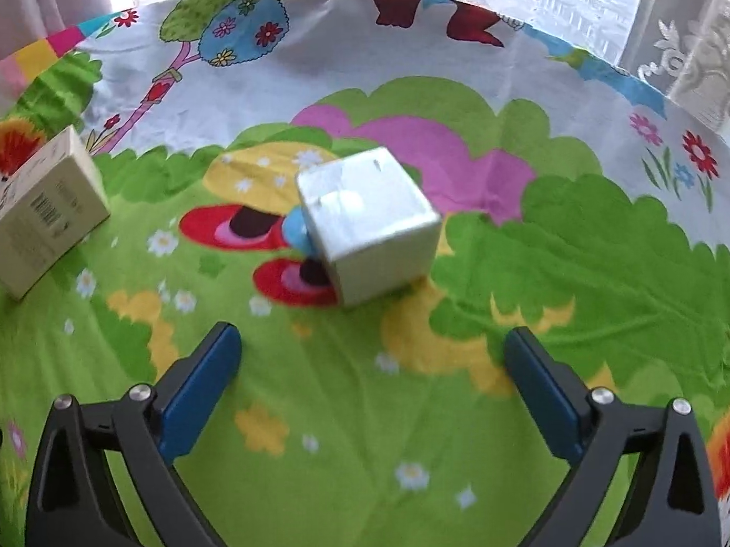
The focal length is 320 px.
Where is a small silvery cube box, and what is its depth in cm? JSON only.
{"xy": [369, 231], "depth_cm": 10.1}
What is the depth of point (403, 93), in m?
0.192
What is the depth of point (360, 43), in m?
0.208
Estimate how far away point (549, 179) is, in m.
0.152
